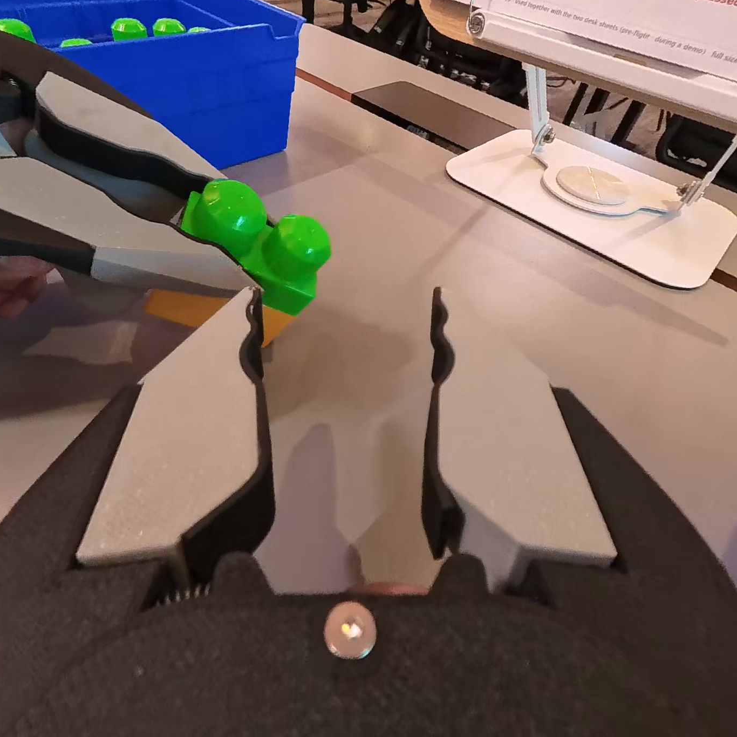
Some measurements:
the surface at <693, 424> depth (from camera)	24 centimeters
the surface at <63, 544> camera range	6 centimeters
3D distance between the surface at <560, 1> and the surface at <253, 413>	32 centimeters
